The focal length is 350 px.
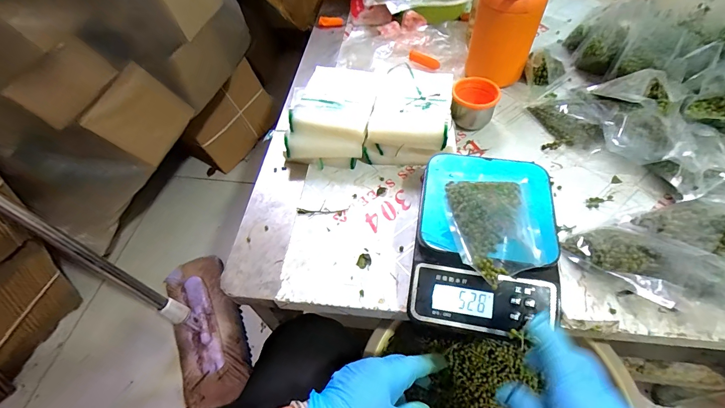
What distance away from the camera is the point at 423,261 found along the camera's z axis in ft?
1.26

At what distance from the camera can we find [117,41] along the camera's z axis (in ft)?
1.98

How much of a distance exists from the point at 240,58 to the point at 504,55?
0.77 m

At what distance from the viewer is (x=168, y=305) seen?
68.8 centimetres

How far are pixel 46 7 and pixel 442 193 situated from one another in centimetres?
66.3

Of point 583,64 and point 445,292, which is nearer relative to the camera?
point 445,292

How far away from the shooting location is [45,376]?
2.540ft

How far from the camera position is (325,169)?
1.681 feet

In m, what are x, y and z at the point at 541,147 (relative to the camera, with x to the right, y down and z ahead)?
(0.269, -0.085, 0.523)

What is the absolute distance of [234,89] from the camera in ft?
3.41

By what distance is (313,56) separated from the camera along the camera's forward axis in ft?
2.32

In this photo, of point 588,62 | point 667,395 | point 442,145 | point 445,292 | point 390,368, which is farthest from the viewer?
point 667,395

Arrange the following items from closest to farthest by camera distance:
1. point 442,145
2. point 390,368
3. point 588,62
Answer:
point 390,368
point 442,145
point 588,62

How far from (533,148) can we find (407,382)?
381 millimetres

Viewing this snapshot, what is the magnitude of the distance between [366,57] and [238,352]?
2.163 feet

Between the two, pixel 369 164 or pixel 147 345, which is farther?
pixel 147 345

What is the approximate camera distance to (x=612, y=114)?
1.589 ft

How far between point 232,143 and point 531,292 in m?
0.97

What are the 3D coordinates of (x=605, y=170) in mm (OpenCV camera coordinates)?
(344, -47, 491)

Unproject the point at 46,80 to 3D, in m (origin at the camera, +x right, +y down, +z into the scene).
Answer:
(-0.508, -0.199, 0.559)

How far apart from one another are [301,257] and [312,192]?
0.10 meters

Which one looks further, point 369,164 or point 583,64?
point 583,64

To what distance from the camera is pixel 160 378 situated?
0.76 meters
